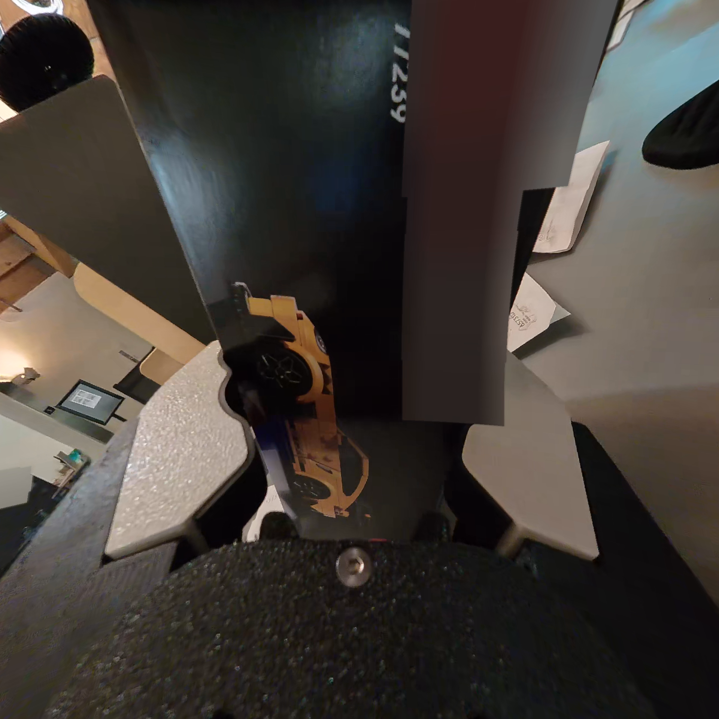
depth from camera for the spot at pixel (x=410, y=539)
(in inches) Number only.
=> 4.8
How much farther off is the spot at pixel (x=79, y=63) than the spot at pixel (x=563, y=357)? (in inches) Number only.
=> 38.5
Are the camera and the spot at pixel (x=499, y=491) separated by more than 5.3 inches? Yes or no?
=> No.
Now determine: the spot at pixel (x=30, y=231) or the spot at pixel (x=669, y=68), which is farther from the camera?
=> spot at pixel (x=30, y=231)
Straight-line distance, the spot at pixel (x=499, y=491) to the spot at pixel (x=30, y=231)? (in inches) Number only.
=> 237.4
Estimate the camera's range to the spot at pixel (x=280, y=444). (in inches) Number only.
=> 4.4
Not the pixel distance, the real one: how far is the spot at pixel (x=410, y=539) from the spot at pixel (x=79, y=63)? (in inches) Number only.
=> 80.2
